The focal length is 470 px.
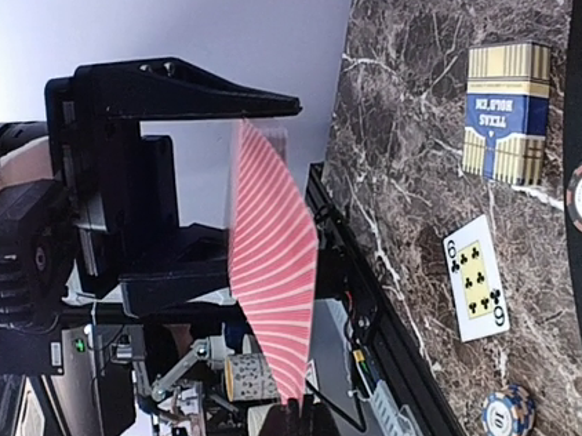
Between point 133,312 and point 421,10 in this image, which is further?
point 421,10

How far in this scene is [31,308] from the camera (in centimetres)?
11.9

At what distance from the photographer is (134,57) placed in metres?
0.590

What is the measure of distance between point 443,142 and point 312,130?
1.126ft

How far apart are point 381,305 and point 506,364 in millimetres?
203

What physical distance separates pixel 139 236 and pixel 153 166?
35 mm

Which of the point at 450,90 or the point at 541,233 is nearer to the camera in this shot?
the point at 541,233

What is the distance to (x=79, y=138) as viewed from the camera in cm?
17.5

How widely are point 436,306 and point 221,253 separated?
24.3cm

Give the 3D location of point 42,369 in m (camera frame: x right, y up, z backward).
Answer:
(-0.542, -0.338, -0.905)

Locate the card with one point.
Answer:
[276,250]

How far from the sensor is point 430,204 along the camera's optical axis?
1.321ft

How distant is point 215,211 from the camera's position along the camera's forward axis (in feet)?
2.470

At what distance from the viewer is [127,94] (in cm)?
16.8

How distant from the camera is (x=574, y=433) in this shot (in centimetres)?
23.2

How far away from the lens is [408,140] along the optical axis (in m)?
0.439

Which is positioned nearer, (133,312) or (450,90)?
(133,312)

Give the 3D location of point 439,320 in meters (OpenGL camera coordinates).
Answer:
(0.128, -0.090, -0.391)
